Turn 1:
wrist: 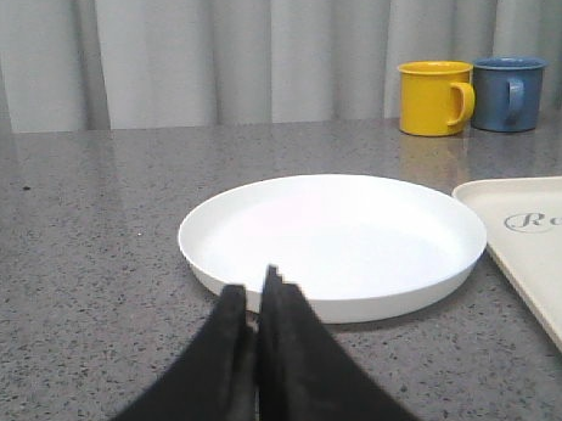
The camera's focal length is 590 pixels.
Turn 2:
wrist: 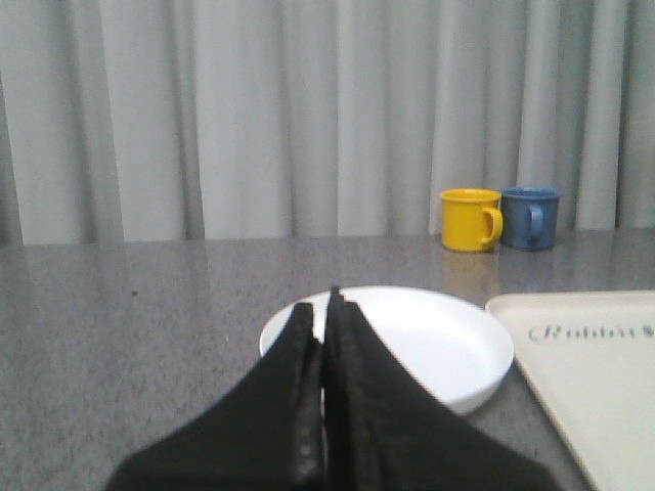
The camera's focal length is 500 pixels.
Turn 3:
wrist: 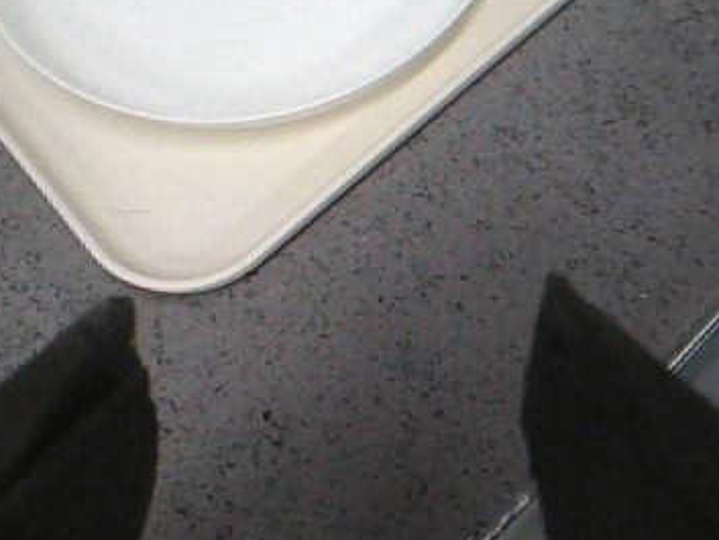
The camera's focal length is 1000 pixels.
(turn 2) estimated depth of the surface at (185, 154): 73.1 centimeters
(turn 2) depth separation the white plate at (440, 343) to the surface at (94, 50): 28.8 centimeters
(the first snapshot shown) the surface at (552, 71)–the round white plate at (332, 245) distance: 46.4 centimeters
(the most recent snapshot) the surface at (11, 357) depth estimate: 29.4 centimeters
